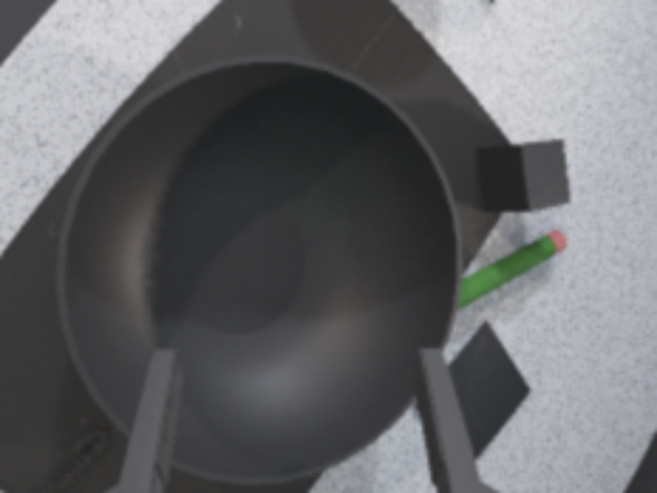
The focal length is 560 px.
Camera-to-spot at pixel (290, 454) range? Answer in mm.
249 millimeters
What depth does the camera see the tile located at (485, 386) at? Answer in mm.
370 millimeters
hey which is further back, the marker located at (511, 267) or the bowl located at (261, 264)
the marker
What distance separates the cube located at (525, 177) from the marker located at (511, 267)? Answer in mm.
64 millimeters
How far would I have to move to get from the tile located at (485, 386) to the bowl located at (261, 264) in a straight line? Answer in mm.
186 millimeters
